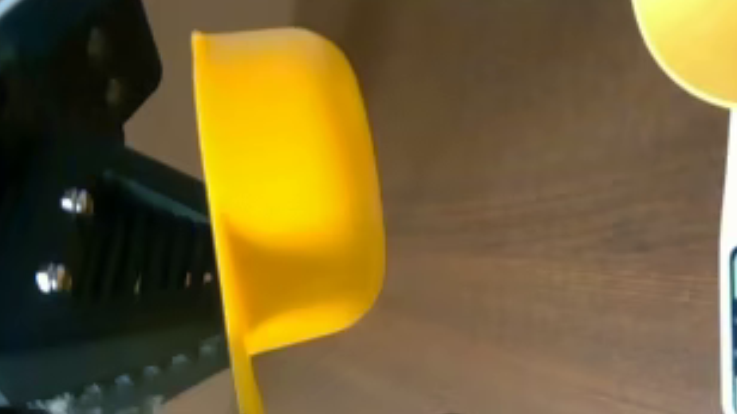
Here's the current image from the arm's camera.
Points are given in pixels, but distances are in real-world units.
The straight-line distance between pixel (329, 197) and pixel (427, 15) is 47.9 cm.
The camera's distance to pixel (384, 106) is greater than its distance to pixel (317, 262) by 49.9 cm.
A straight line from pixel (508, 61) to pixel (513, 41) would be 1.2 cm long.
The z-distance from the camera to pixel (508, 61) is 46.3 cm.
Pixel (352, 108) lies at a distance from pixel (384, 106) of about 49.9 cm.
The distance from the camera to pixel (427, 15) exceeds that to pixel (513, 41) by 12.5 cm.
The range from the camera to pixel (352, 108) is 13.9 cm.
